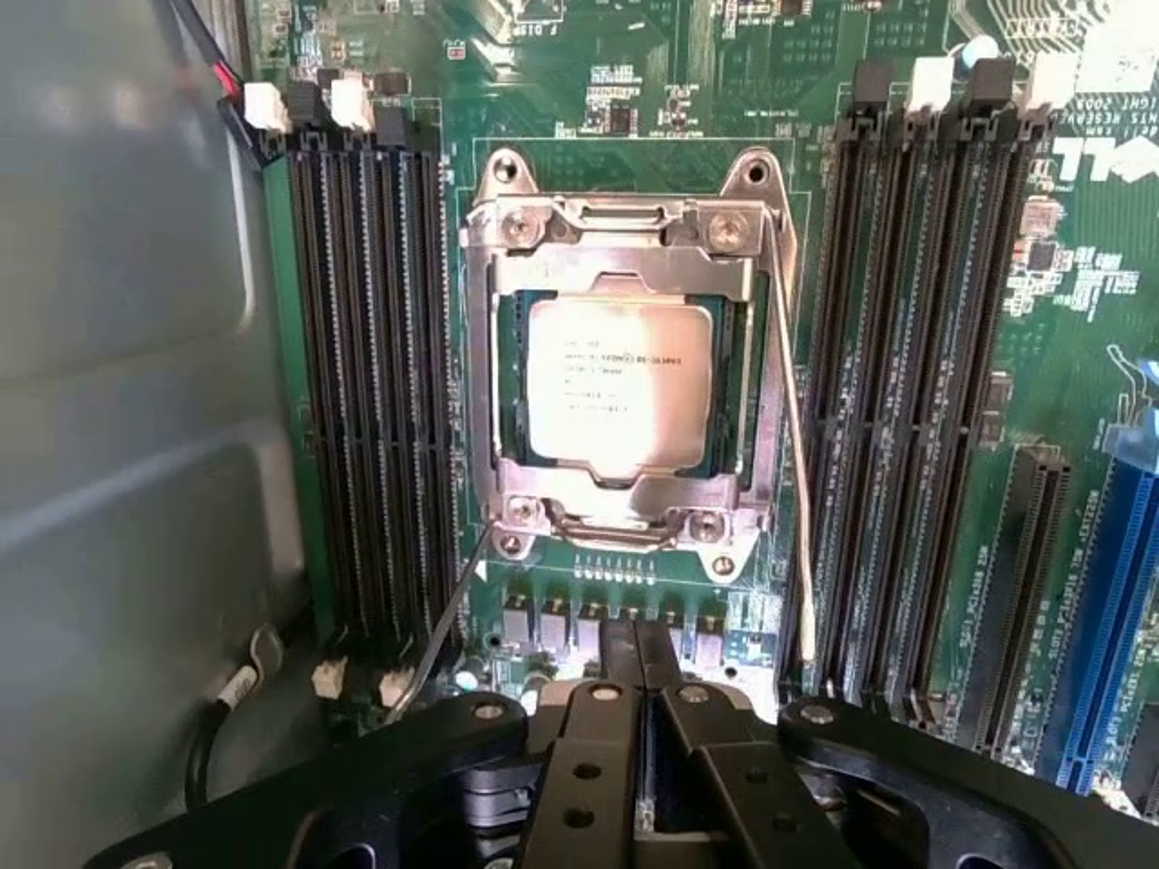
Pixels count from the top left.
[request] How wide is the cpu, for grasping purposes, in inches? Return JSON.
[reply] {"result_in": 1.7}
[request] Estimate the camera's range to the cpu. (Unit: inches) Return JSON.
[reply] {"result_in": 6.6}
